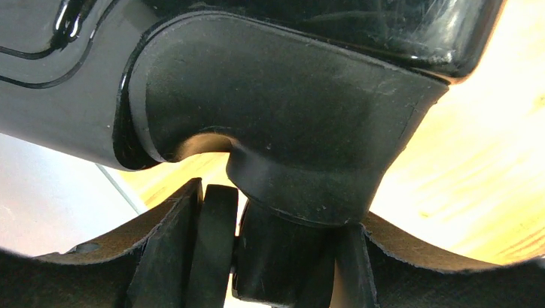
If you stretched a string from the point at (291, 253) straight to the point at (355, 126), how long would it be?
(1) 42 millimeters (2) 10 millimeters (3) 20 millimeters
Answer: (1) 42 millimeters
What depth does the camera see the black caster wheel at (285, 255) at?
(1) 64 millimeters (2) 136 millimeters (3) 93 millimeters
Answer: (3) 93 millimeters
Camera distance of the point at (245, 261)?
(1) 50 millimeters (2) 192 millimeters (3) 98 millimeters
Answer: (3) 98 millimeters
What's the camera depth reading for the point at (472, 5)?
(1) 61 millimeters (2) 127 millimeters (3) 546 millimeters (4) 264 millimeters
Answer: (1) 61 millimeters
